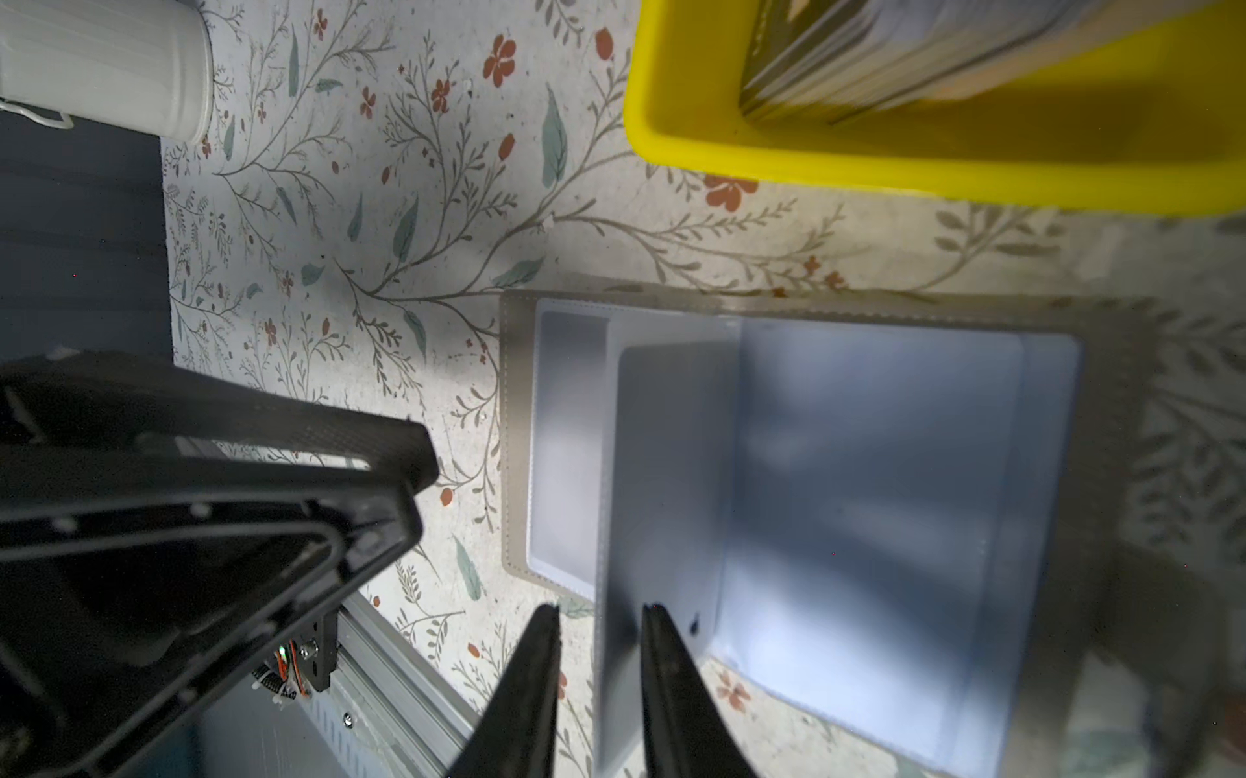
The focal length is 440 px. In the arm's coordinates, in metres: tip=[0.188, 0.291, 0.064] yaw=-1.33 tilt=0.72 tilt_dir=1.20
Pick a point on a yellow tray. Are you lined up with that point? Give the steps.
Yellow tray: pixel (1118, 131)
Where the gripper would land if it went straight down: (696, 538)
Error right in the image: about 0.083 m
Error up in the image: about 0.094 m
Image right, in the arm's axes = (cos(yaw), sin(yaw)) = (cos(-1.33), sin(-1.33)) = (0.238, -0.971)
Image up, in the arm's axes = (-sin(yaw), cos(yaw)) = (0.971, 0.238)
Move = error right * image right + error up * image up = 0.083 * (0.238, -0.971) + 0.094 * (0.971, 0.238) = (0.111, -0.058) m
Target = tip + move = (0.188, 0.291) + (0.111, -0.058) = (0.299, 0.233) m
Distance to move = sqrt(0.111^2 + (-0.058)^2) = 0.125 m
Lined up (within 0.02 m)? 0.125 >= 0.02, so no
